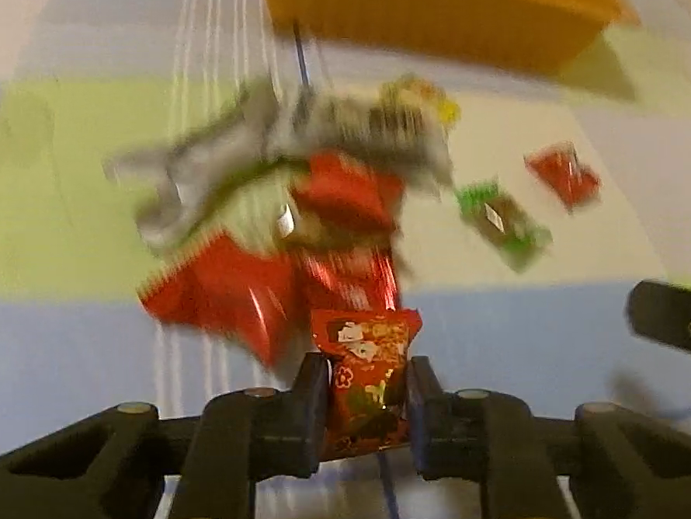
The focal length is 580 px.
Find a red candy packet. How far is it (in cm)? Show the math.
Location: (369, 343)
Endpoints: (366, 313), (367, 452)
Apparent span = sqrt((367 - 366)^2 + (452 - 313)^2) = 139 px
Real span ≈ 3.7 cm
Depth = focal length * real span / apparent span = 580 * 3.7 / 139 = 15.4 cm
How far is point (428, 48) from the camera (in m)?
0.377
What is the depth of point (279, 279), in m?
0.191
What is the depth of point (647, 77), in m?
0.427
